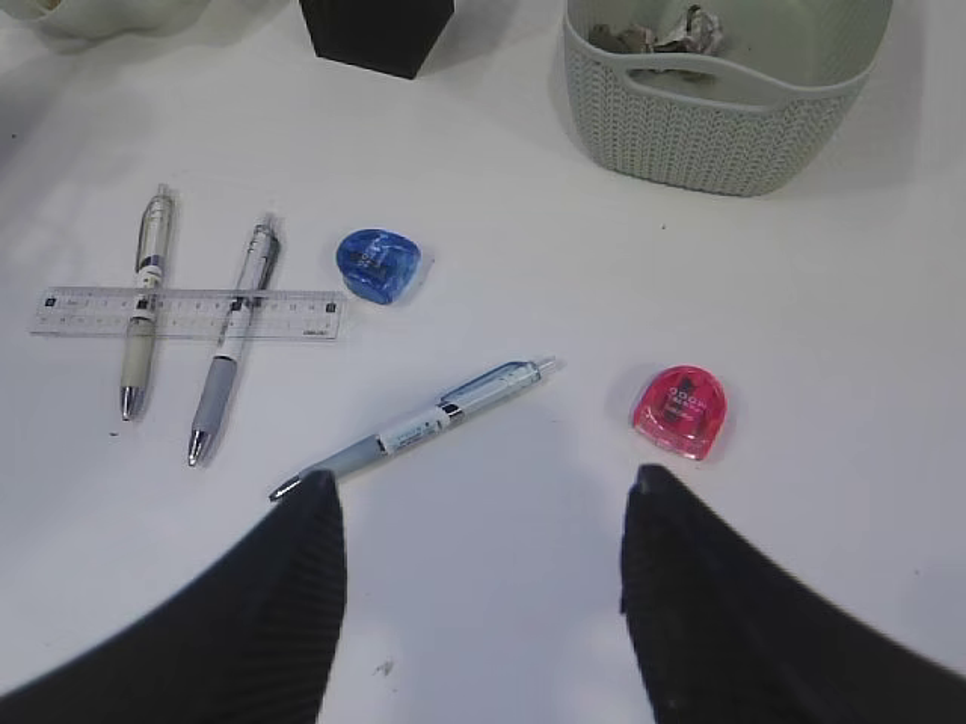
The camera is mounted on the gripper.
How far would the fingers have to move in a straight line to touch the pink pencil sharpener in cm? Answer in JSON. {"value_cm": 23.5}
